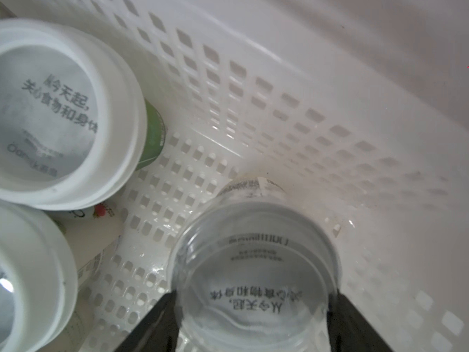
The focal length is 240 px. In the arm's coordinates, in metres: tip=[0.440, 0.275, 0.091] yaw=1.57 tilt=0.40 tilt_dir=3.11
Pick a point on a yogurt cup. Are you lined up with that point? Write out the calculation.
Yogurt cup: pixel (253, 255)
Where the gripper would land: (250, 306)
Error right in the picture ~ 0.001 m
Error up in the picture ~ 0.025 m
Picture right, in the arm's axes = (cos(yaw), sin(yaw)) = (cos(1.57), sin(1.57)) = (0.001, 1.000)
Picture up, in the arm's axes = (-sin(yaw), cos(yaw)) = (-1.000, 0.001)
Move = error right * picture right + error up * picture up = 0.001 * (0.001, 1.000) + 0.025 * (-1.000, 0.001) = (-0.025, 0.001) m
Goal = tip + move = (0.440, 0.275) + (-0.025, 0.001) = (0.415, 0.276) m
Distance to move = sqrt((-0.025)**2 + 0.001**2) = 0.025 m
Lined up (within 0.02 m)? 0.025 >= 0.02, so no
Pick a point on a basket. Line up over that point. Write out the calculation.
Basket: pixel (293, 110)
Where the gripper would land: (250, 306)
Error right in the picture ~ 0.017 m
Error up in the picture ~ 0.074 m
Picture right, in the arm's axes = (cos(yaw), sin(yaw)) = (cos(1.57), sin(1.57)) = (0.001, 1.000)
Picture up, in the arm's axes = (-sin(yaw), cos(yaw)) = (-1.000, 0.001)
Move = error right * picture right + error up * picture up = 0.017 * (0.001, 1.000) + 0.074 * (-1.000, 0.001) = (-0.074, 0.017) m
Goal = tip + move = (0.440, 0.275) + (-0.074, 0.017) = (0.366, 0.292) m
Distance to move = sqrt((-0.074)**2 + 0.017**2) = 0.076 m
Already lined up (within 0.02 m)? 0.076 >= 0.02, so no
